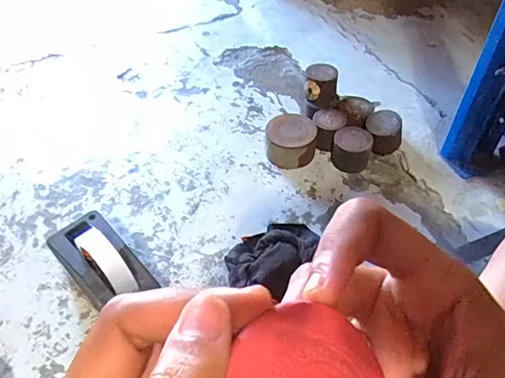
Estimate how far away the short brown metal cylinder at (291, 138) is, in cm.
77.8
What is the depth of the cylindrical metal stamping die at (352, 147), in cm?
74.7
